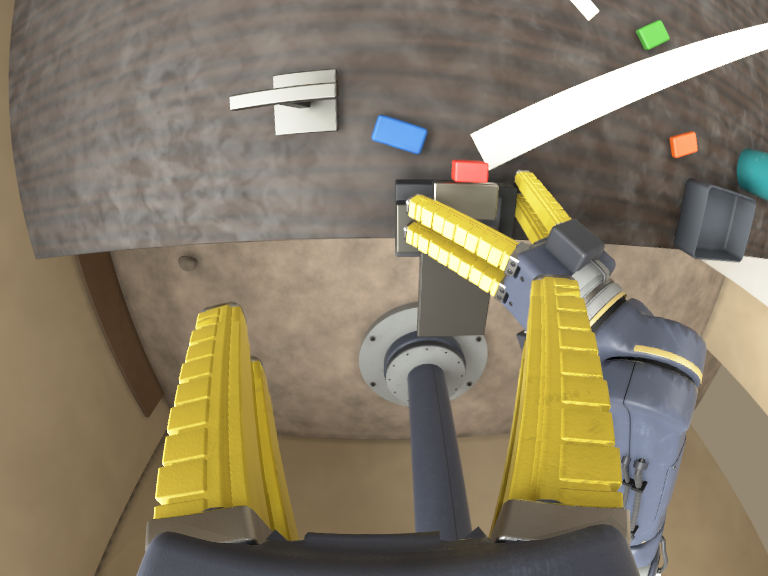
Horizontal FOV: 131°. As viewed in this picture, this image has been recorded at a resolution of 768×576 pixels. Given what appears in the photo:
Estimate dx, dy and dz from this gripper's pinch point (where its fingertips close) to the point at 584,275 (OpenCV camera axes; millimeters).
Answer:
(143, -28, 67)

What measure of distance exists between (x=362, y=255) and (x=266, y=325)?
517 millimetres

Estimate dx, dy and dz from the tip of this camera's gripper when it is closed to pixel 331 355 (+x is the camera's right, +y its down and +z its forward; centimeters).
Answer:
(-22.6, 27.0, 126.4)

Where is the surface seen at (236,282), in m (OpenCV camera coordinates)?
(-0.589, -0.022, 1.258)

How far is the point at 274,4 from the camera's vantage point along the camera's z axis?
0.263 m

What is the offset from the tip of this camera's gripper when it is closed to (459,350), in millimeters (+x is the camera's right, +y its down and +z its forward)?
(290, 223, 1121)

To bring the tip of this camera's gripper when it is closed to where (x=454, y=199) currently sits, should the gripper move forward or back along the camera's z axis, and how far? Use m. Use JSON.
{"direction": "forward", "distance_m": 0.153}

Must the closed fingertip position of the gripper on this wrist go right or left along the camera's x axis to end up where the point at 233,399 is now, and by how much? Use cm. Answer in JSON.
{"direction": "left", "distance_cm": 4.4}

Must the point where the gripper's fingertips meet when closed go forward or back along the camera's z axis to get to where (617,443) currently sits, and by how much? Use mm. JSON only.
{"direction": "forward", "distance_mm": 50}

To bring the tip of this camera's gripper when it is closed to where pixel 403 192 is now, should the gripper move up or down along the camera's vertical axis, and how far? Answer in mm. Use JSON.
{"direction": "up", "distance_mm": 116}

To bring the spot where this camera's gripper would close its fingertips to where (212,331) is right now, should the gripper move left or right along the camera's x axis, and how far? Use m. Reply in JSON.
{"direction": "left", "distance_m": 0.066}

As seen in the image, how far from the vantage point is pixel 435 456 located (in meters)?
0.869

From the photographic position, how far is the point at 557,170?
34.5 centimetres

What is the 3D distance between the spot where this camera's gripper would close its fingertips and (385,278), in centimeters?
109.8

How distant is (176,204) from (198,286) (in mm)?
1040

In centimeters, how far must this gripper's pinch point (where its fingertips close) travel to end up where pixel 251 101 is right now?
22.7

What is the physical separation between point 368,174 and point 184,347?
1.486 m

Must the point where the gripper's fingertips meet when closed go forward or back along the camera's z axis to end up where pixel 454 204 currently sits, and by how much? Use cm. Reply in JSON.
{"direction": "forward", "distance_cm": 15.5}

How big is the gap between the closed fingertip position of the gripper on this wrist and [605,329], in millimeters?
157

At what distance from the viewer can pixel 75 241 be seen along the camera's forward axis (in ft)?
1.272
